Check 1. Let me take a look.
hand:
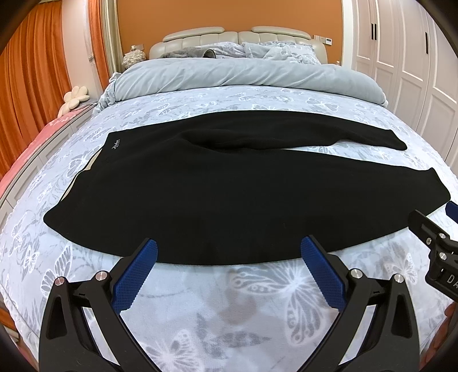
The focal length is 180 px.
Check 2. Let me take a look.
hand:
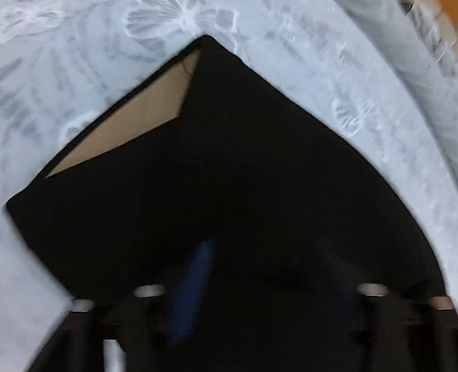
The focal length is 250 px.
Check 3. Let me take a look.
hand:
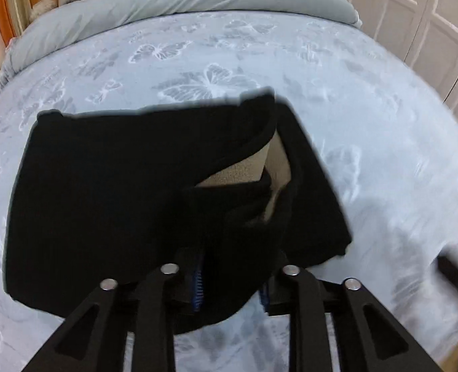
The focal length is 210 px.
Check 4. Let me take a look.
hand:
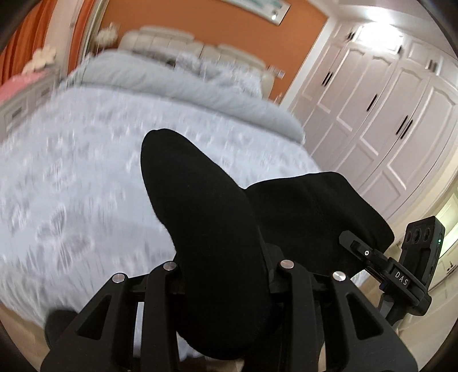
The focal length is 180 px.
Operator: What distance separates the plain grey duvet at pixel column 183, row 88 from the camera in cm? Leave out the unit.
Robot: 93.0
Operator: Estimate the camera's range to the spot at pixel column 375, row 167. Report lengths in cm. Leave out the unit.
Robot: 110.9
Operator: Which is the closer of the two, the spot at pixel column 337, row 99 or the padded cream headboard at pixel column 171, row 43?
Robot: padded cream headboard at pixel column 171, row 43
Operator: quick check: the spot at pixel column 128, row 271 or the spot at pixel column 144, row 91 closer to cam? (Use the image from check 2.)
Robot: spot at pixel column 128, row 271
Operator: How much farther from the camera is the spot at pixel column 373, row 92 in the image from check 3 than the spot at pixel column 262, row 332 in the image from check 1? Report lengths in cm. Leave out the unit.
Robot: 16.9
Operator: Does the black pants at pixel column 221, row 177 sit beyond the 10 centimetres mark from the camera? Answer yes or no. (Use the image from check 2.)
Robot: yes
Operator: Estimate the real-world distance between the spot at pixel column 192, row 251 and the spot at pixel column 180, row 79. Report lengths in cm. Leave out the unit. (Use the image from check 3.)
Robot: 27.5
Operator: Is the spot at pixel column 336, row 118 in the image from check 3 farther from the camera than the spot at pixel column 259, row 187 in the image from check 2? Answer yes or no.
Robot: yes
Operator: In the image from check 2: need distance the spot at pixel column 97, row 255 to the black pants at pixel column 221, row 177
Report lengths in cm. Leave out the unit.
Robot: 9.0
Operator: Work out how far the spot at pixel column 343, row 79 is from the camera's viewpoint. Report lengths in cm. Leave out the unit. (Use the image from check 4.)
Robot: 144.3
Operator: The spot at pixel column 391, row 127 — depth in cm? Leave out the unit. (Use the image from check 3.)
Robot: 24.0
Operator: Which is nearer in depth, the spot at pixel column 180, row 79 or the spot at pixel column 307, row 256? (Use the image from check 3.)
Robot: spot at pixel column 307, row 256
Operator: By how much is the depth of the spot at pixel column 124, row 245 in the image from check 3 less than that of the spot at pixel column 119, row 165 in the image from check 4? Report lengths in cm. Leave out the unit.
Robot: 28.3
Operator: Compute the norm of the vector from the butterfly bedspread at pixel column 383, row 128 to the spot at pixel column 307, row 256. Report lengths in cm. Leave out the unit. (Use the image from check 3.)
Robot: 24.6
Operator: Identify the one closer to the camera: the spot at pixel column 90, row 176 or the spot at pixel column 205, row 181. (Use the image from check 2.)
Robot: spot at pixel column 90, row 176
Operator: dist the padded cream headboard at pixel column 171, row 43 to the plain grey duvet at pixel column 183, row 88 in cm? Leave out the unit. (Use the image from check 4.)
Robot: 104.3
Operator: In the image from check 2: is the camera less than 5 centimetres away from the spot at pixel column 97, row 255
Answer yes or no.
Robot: no
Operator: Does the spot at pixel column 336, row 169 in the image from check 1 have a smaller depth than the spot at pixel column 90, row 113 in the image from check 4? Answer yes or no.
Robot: yes
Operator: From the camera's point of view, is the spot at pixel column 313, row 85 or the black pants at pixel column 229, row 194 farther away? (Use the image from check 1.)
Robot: spot at pixel column 313, row 85
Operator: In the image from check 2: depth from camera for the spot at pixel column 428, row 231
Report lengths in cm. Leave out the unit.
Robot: 35.4
